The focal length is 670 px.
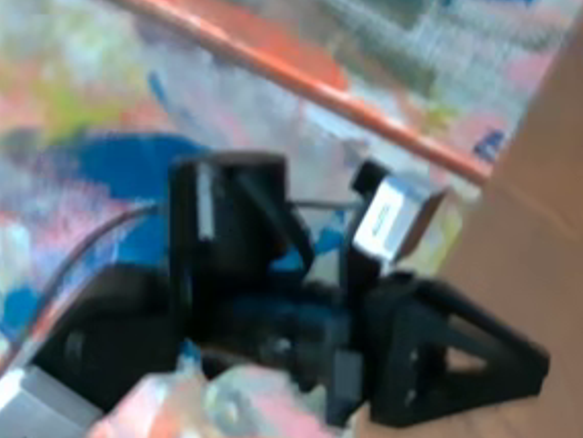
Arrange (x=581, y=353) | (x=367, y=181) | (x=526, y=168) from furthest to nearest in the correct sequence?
(x=526, y=168), (x=581, y=353), (x=367, y=181)

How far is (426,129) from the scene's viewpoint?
1.183 metres

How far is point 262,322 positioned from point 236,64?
33.29 inches

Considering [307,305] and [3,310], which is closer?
[307,305]

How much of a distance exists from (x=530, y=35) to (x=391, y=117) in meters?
0.279

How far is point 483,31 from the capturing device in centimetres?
113.1

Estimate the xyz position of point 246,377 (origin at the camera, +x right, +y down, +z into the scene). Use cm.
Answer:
(-8.5, 31.5, 132.1)

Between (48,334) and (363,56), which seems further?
(363,56)

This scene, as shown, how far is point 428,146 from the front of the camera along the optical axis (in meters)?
1.192

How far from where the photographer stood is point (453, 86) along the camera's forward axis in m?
1.159

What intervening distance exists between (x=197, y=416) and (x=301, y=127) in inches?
24.22

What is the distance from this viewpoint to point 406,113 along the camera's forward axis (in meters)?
1.174

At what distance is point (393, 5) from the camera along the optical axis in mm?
1119

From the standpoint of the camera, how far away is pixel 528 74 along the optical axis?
1.152m

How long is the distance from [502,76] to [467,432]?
26.97 inches

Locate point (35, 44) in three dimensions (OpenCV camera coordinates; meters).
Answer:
(-0.408, -0.282, 1.130)

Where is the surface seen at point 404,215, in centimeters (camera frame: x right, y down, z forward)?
(5.6, -0.1, 32.1)

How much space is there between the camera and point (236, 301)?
37.4cm

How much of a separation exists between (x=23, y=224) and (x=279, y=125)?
0.478m

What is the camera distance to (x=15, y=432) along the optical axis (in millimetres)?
371

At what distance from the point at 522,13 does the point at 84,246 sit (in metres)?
0.869

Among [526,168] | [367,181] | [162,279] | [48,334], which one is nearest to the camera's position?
[367,181]

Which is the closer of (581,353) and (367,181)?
(367,181)
